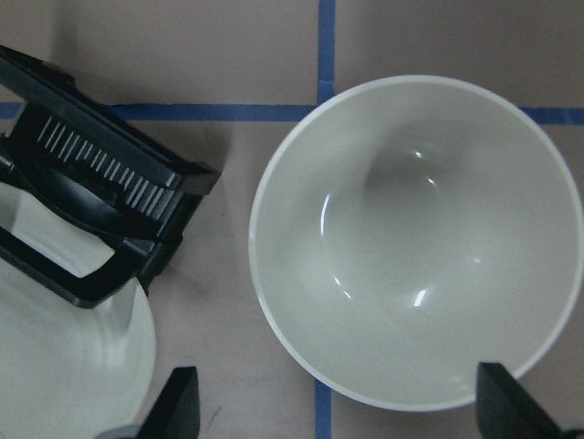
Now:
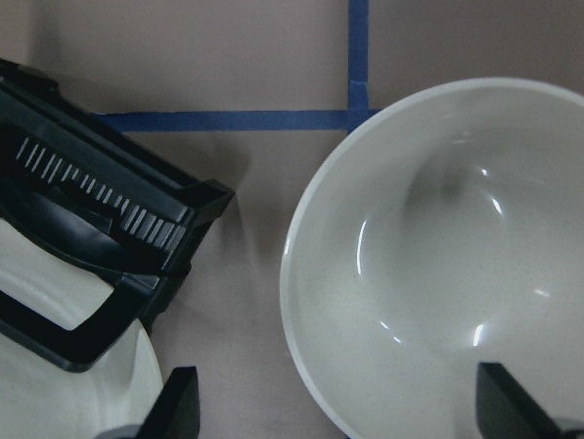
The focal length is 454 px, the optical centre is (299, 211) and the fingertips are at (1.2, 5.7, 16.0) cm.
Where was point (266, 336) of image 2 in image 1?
[247, 300]
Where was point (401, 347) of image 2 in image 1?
[359, 308]
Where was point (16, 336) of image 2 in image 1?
[36, 276]
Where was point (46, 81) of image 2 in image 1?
[64, 76]
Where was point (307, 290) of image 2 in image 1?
[277, 256]
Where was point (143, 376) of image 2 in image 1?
[139, 323]
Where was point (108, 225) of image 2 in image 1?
[113, 198]
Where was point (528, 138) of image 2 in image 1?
[457, 127]
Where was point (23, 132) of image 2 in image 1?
[48, 113]
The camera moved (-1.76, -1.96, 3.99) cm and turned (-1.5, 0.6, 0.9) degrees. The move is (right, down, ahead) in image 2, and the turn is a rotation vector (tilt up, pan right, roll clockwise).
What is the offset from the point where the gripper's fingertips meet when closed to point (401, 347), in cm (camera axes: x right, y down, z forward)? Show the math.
Match in image 1: (359, 308)
Lens distortion: small
With the camera's turn undone = (359, 308) rotated by (1.5, -0.6, -0.9) degrees = (355, 295)
Parallax in y = 295 - 347 = -52 px
Pixels from centre = 295 - 211 = 84 px
Depth = (focal length * move down - pixels from centre * move ahead) / parallax = (454 * (-1.96) - 84 * 3.99) / (-52) = (-889.84 - 335.16) / (-52) = -1225 / (-52) = 23.6 cm
Right of the camera = (x - centre x) * depth / focal length = (401 - 299) * 23.6 / 454 = 5.3 cm
Down from the camera = (y - centre y) * depth / focal length = (347 - 211) * 23.6 / 454 = 7.1 cm
Offset = (right, down, depth) - fingertips = (5.3, 7.1, 23.6) - (1.2, 5.7, 16.0) = (4.1, 1.4, 7.6) cm
Between the fingers? no
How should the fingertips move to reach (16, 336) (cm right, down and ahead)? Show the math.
Match in image 1: (36, 276)
Lens distortion: small
With the camera's turn undone = (36, 276) rotated by (1.5, -0.6, -0.9) degrees = (32, 268)
Parallax in y = 268 - 336 = -68 px
Pixels from centre = 268 - 211 = 57 px
Depth = (focal length * move down - pixels from centre * move ahead) / parallax = (454 * (-1.96) - 57 * 3.99) / (-68) = (-889.84 - 227.43) / (-68) = -1117.27 / (-68) = 16.4 cm
Right of the camera = (x - centre x) * depth / focal length = (16 - 299) * 16.4 / 454 = -10.2 cm
Down from the camera = (y - centre y) * depth / focal length = (336 - 211) * 16.4 / 454 = 4.5 cm
Offset = (right, down, depth) - fingertips = (-10.2, 4.5, 16.4) - (1.2, 5.7, 16.0) = (-11.4, -1.2, 0.4) cm
Between the fingers? no
